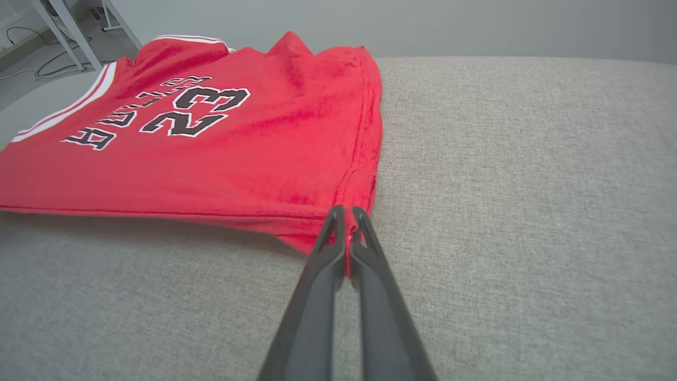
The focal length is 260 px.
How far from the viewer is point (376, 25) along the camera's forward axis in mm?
452

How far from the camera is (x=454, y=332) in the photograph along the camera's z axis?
0.404ft

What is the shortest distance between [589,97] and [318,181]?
0.240 m

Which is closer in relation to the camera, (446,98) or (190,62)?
(446,98)

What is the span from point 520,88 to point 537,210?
0.134 meters

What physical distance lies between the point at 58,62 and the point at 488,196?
8.512ft

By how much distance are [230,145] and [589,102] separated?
0.295m

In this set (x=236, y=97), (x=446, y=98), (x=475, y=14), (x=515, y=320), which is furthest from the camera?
(x=475, y=14)

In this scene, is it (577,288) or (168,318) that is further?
(168,318)

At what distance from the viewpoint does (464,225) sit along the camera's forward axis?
15.3 cm

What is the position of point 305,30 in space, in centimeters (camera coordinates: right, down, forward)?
(-6.2, -31.4, 50.3)

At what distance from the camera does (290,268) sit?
0.153 m

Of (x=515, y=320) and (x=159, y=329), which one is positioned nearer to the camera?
(x=515, y=320)

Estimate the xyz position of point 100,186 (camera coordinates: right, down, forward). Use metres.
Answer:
(-0.175, -0.003, 0.187)

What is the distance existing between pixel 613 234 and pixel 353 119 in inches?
6.96

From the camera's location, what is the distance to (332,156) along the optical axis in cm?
18.3

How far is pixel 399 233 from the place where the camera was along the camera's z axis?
0.508 ft

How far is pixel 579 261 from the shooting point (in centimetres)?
13.2

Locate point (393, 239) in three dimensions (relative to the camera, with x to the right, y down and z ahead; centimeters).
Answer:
(3.3, 2.9, 15.4)

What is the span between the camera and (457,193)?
165 millimetres

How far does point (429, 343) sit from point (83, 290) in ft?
0.717

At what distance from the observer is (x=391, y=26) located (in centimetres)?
44.5

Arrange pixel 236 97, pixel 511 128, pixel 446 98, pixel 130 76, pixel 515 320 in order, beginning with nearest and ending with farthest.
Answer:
pixel 515 320, pixel 511 128, pixel 446 98, pixel 236 97, pixel 130 76
